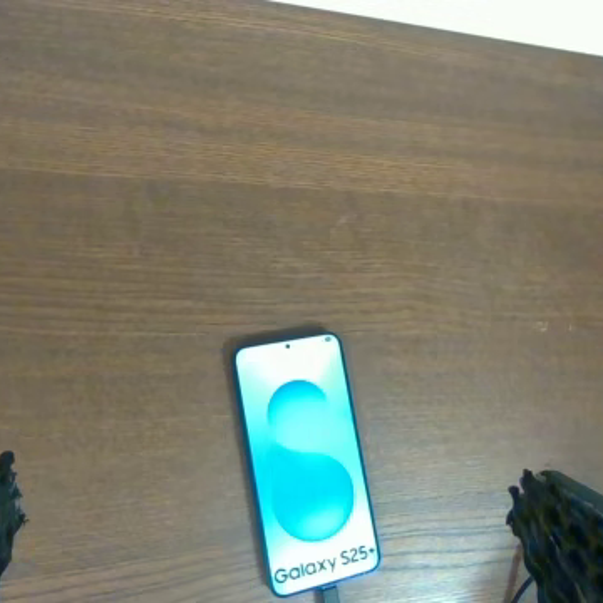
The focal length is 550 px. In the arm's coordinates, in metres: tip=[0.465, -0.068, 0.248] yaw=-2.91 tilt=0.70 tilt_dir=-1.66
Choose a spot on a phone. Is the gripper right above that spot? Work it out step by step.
Phone: pixel (293, 384)
Going straight down, the gripper lands at: (167, 436)
Offset right in the image ~ 0.079 m
Offset up in the image ~ 0.034 m
Image right, in the arm's axes = (cos(yaw), sin(yaw)) = (cos(-2.91), sin(-2.91)) = (-0.973, -0.230)
Image up, in the arm's axes = (-sin(yaw), cos(yaw)) = (0.230, -0.973)
Move = offset right * image right + offset up * image up = 0.079 * (-0.973, -0.230) + 0.034 * (0.230, -0.973) = (-0.069, -0.051) m
New position = tip + move = (0.465, -0.068) + (-0.069, -0.051) = (0.396, -0.119) m
Distance to move = sqrt((-0.069)**2 + (-0.051)**2) = 0.086 m
Lined up (within 0.02 m)? 0.086 >= 0.02, so no
